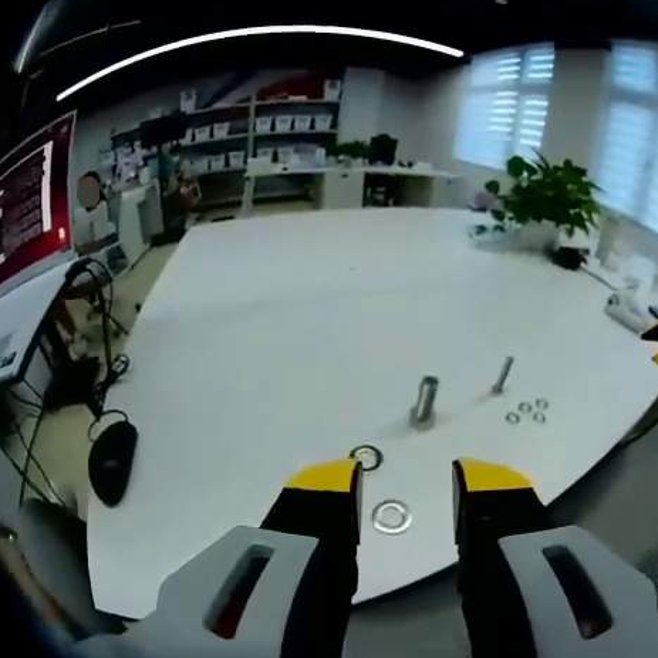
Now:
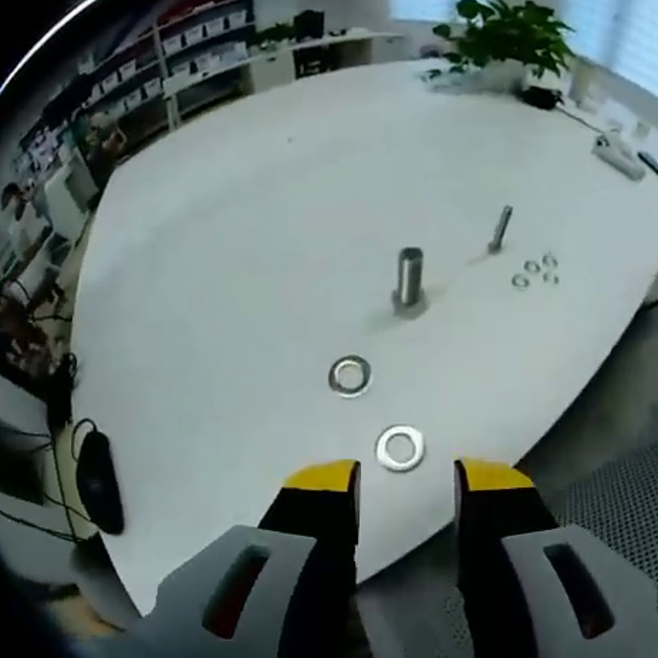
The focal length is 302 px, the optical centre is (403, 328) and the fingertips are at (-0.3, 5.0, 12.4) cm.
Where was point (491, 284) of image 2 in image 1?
[489, 418]
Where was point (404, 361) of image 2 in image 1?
[411, 460]
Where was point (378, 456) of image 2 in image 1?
[375, 519]
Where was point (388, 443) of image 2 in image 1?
[383, 512]
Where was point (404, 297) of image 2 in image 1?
[419, 413]
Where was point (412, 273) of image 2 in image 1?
[429, 395]
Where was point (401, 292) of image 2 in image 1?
[418, 409]
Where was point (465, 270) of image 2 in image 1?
[470, 404]
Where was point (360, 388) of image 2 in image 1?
[371, 469]
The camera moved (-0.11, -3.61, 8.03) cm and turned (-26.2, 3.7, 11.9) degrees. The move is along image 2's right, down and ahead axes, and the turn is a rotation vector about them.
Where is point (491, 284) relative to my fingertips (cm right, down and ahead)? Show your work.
Match in image 1: (489, 418)
Lens distortion: too large to triangulate
Depth by eye ≈ 29.1 cm
Right of the camera ≈ 8.8 cm
Down from the camera ≈ -4.3 cm
Offset = (right, down, depth) - fingertips = (8.8, -4.3, 29.1) - (-0.3, 5.0, 12.4) = (9.1, -9.3, 16.7) cm
Between the fingers? no
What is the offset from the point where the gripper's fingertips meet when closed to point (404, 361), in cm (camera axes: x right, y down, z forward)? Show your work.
Match in image 1: (411, 460)
Lens distortion: too large to triangulate
Depth by eye ≈ 24.9 cm
Right of the camera = (x - centre x) · depth / focal length = (404 - 403) · 24.9 / 302 = 0.1 cm
Down from the camera = (y - centre y) · depth / focal length = (361 - 328) · 24.9 / 302 = 2.7 cm
Offset = (right, down, depth) - fingertips = (0.1, 2.7, 24.9) - (-0.3, 5.0, 12.4) = (0.4, -2.3, 12.5) cm
Between the fingers? no
